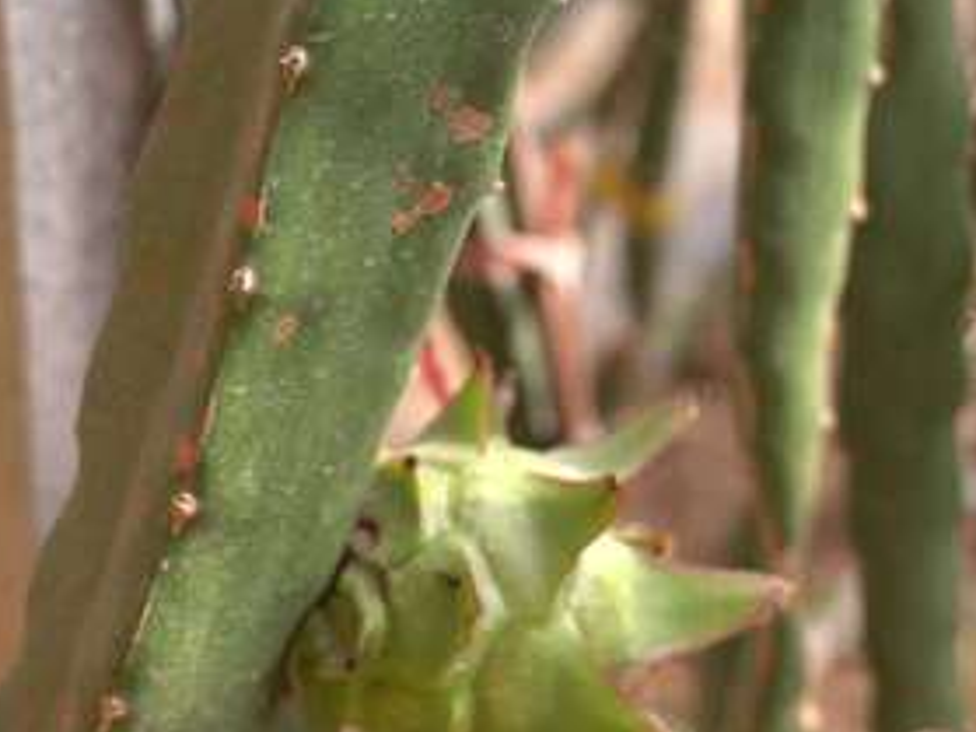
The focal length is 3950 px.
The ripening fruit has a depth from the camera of 100.4 cm.
